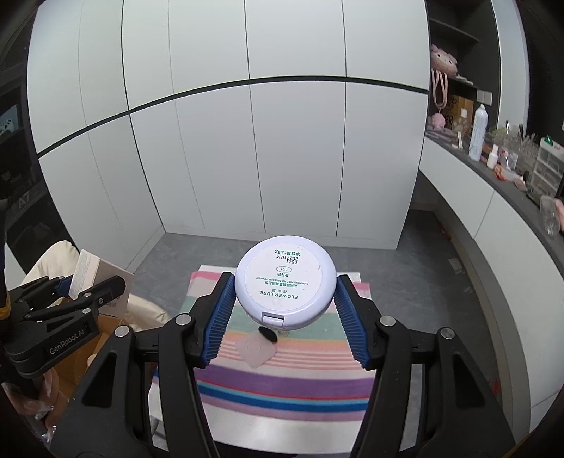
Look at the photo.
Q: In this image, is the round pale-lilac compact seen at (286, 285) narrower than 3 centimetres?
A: no
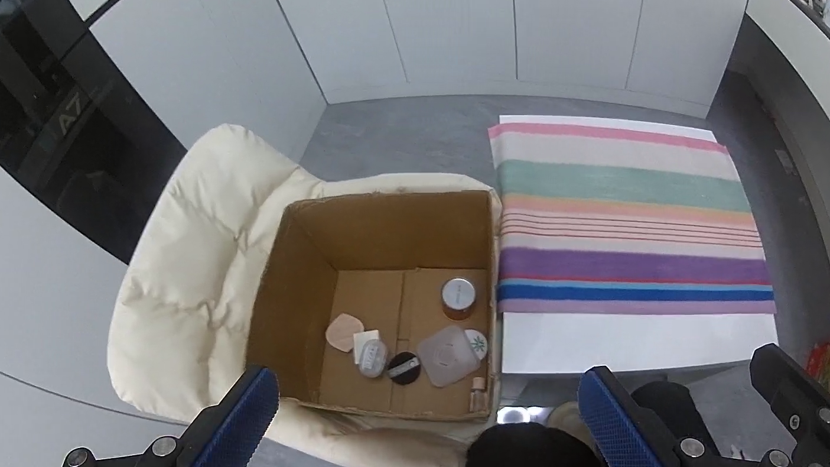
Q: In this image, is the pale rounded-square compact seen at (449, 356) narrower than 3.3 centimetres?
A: no
